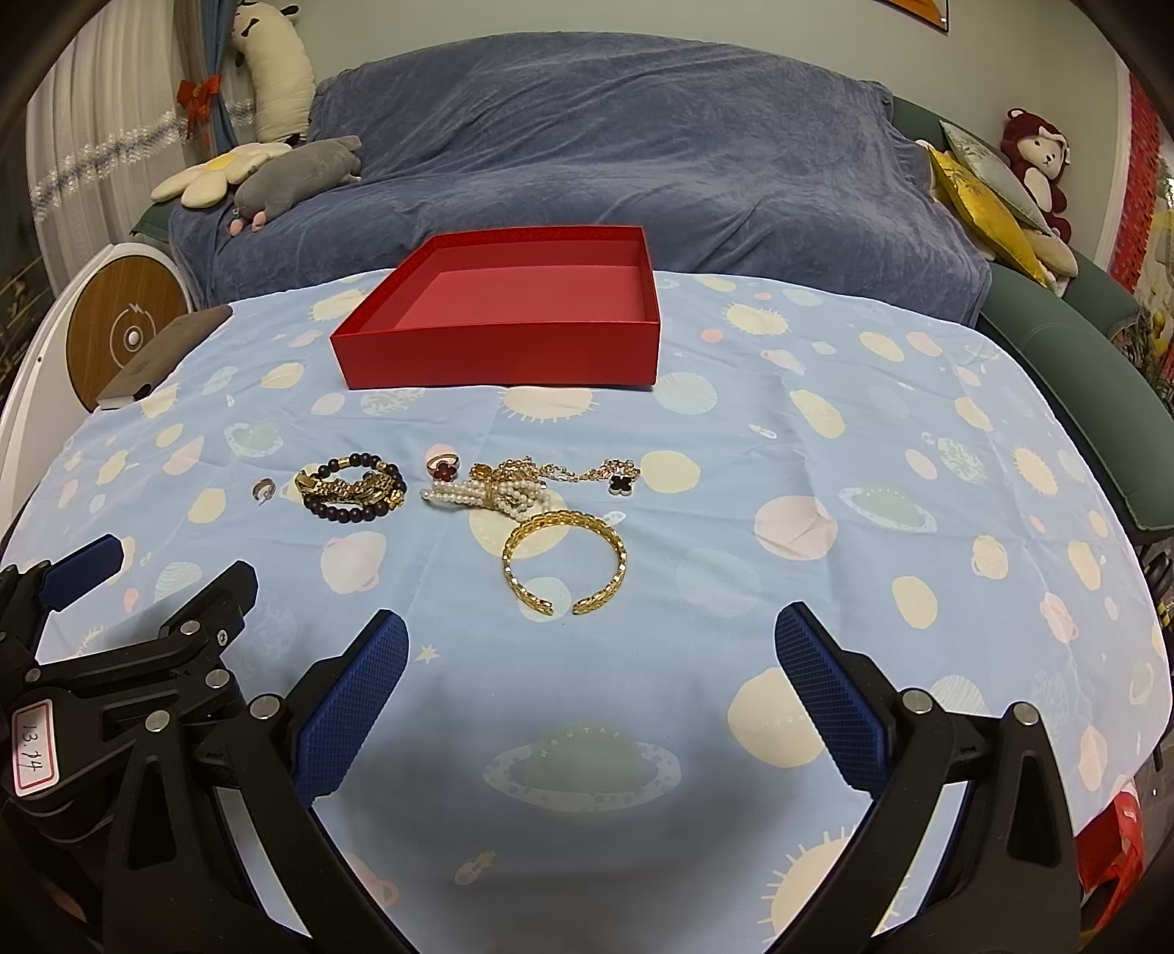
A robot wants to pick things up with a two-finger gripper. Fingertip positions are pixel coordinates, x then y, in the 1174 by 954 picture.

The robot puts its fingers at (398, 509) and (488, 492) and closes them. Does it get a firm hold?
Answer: No

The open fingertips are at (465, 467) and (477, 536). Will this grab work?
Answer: Yes

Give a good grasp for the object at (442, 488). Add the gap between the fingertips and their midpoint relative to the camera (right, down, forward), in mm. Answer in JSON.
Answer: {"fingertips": [[473, 539], [475, 462]], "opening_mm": 55, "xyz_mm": [-61, 12, 239]}

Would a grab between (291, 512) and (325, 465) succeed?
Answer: Yes

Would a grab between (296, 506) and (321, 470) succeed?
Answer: Yes

